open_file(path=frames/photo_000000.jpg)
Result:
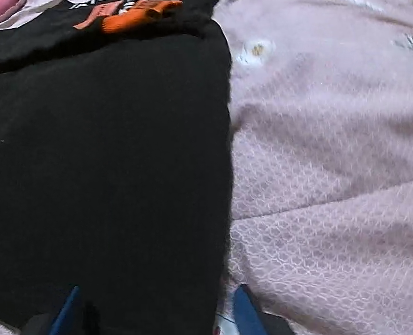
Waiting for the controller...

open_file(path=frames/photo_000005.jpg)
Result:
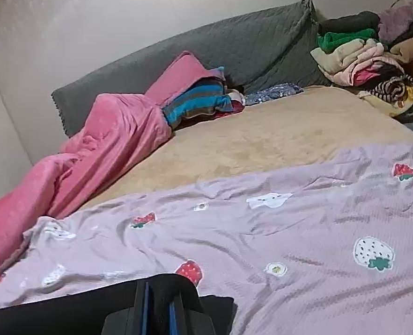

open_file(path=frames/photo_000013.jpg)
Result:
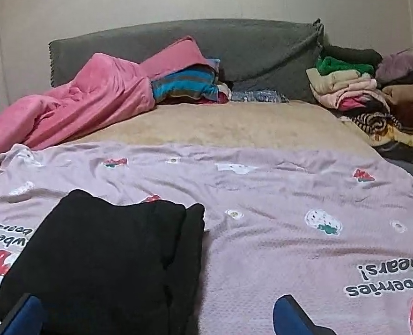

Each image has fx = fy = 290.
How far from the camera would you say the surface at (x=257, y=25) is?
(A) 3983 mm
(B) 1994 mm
B
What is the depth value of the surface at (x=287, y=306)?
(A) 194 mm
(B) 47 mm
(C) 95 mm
C
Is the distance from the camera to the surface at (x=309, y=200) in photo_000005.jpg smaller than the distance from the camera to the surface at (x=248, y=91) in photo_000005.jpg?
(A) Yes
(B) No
A
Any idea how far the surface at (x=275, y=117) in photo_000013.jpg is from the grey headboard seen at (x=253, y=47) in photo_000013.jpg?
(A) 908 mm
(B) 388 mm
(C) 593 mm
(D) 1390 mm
A
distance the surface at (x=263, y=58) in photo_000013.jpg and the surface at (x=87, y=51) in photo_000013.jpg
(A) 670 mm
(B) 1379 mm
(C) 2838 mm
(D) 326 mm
B
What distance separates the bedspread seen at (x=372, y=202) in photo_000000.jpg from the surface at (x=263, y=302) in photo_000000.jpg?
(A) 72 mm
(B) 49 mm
A
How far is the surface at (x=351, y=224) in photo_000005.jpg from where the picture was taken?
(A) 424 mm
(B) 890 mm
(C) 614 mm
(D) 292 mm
A
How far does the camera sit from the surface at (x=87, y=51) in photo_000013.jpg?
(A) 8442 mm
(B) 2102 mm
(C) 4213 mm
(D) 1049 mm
B
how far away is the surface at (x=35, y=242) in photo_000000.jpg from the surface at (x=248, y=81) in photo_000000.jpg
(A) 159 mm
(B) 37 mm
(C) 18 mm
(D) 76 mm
A
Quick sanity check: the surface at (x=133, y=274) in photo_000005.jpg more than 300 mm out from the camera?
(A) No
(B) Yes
B
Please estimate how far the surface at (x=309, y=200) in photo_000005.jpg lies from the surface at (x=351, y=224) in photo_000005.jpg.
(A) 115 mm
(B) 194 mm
A
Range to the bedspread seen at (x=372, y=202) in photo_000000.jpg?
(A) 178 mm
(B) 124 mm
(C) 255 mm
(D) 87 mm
B
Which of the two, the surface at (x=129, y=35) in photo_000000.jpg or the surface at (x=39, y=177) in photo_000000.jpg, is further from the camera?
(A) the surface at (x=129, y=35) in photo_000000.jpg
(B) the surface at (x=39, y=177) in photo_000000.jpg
A
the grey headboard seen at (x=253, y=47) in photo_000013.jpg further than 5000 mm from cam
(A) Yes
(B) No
B
